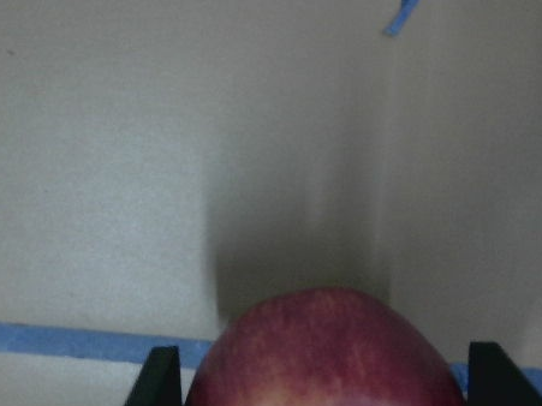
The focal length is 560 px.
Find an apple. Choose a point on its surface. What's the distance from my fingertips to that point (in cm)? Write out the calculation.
Where the fingertips would meet: at (319, 364), depth: about 16.0 cm
Apple: at (320, 370), depth: about 11.9 cm
Forward = object depth - fingertip depth = 11.9 - 16.0 = -4.1 cm
Right of the fingertips: about -0.3 cm
Down from the fingertips: about -1.3 cm
Total distance = sqrt(forward^2 + right^2 + down^2) = sqrt((-4.1)^2 + (-0.3)^2 + (-1.3)^2) = 4.3 cm
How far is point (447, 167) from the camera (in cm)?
15.8
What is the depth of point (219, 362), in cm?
13.4
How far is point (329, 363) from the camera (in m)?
0.121
